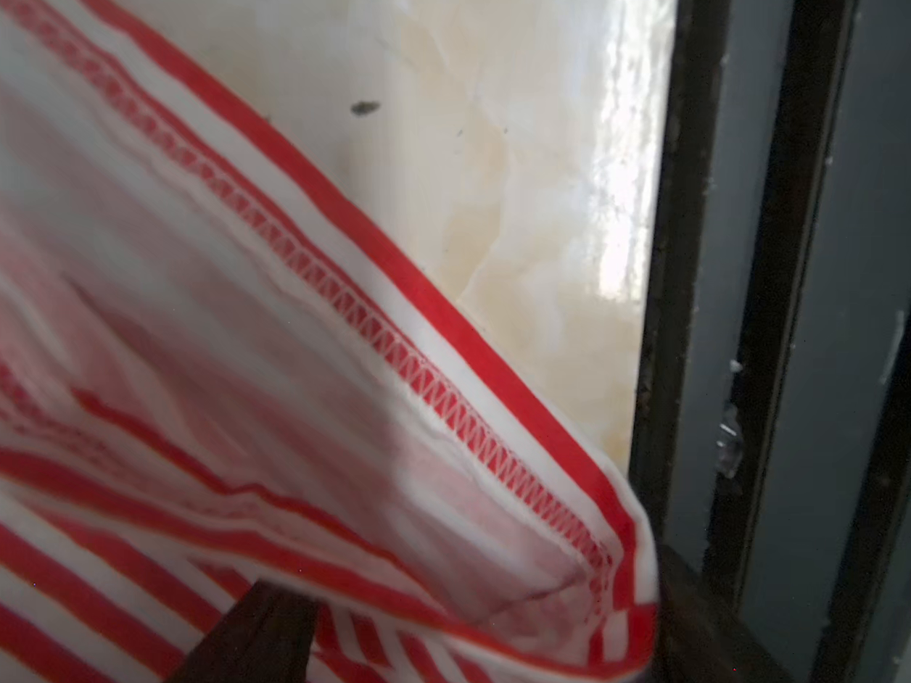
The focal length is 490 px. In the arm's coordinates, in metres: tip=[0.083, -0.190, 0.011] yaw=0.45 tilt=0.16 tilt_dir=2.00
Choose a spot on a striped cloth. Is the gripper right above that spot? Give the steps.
Striped cloth: pixel (128, 387)
Going straight down, the gripper lands at: (468, 585)
Error right in the image: about -0.056 m
Error up in the image: about 0.041 m
Image right, in the arm's axes = (cos(yaw), sin(yaw)) = (cos(0.45), sin(0.45)) = (0.900, 0.435)
Image up, in the arm's axes = (-sin(yaw), cos(yaw)) = (-0.435, 0.900)
Move = error right * image right + error up * image up = -0.056 * (0.900, 0.435) + 0.041 * (-0.435, 0.900) = (-0.068, 0.013) m
Target = tip + move = (0.083, -0.190) + (-0.068, 0.013) = (0.015, -0.177) m
Distance to move = sqrt((-0.068)^2 + 0.013^2) = 0.069 m
Lined up (within 0.02 m)? 0.069 >= 0.02, so no
